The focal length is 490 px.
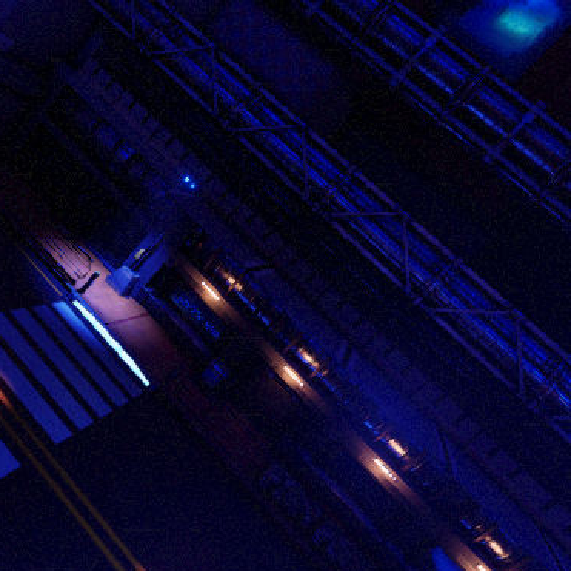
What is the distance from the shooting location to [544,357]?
18986mm

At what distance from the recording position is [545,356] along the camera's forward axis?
62.5 feet

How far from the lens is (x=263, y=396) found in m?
21.9

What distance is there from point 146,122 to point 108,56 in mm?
3846

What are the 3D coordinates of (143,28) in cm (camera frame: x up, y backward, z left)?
(1086, -1962, 603)

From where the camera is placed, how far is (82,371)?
15.5m

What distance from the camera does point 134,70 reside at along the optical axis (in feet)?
70.3

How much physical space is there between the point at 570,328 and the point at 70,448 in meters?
34.7

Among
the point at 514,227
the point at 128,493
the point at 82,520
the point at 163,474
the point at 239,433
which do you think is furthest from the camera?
the point at 514,227

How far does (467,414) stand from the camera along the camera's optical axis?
19.8 meters

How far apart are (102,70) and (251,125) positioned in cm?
845

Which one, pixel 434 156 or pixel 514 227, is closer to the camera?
pixel 434 156

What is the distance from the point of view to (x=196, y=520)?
47.6 ft

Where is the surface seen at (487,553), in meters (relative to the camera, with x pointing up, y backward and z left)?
(-10.58, -21.39, -7.80)

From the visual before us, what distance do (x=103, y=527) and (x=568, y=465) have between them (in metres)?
17.4

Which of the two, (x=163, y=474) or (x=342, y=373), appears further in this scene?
(x=342, y=373)

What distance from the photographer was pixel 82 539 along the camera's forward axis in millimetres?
11021

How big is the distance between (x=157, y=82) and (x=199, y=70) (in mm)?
2954

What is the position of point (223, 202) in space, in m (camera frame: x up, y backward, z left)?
(3.63, -20.99, 2.78)

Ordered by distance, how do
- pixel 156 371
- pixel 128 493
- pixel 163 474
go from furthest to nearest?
pixel 156 371
pixel 163 474
pixel 128 493

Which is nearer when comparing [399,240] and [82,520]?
[82,520]

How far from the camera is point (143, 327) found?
20614mm

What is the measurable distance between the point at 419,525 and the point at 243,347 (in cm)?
966
